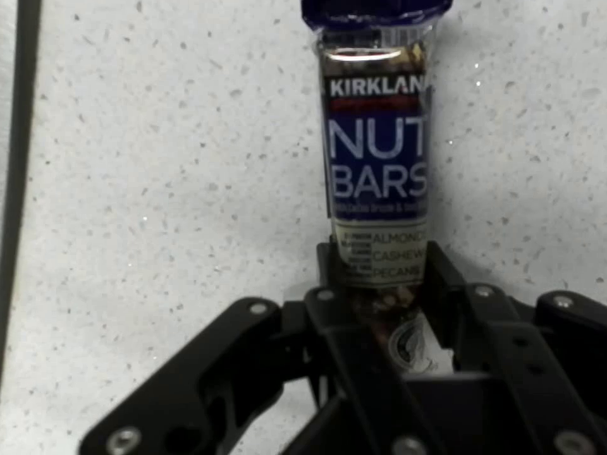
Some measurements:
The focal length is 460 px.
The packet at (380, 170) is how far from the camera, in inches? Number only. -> 5.5
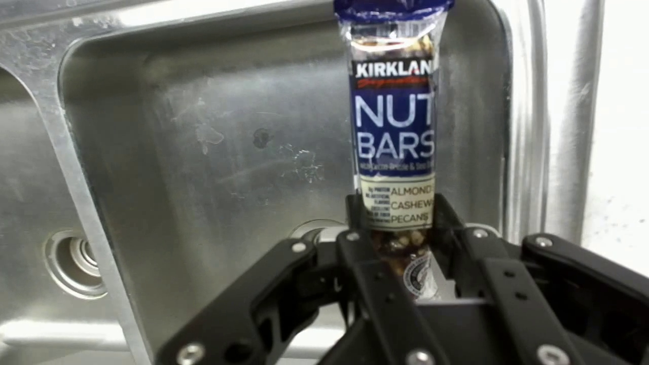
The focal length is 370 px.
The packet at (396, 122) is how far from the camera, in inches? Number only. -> 5.4
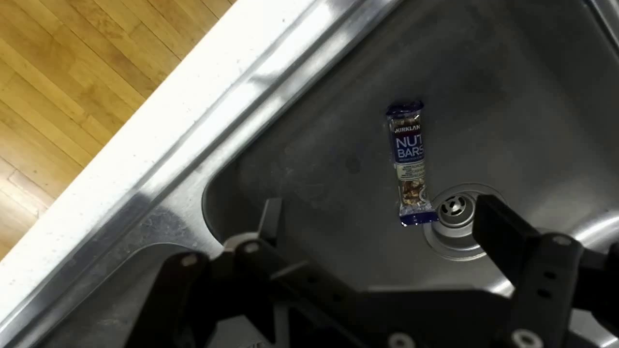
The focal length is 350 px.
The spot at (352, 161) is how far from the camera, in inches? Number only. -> 17.3
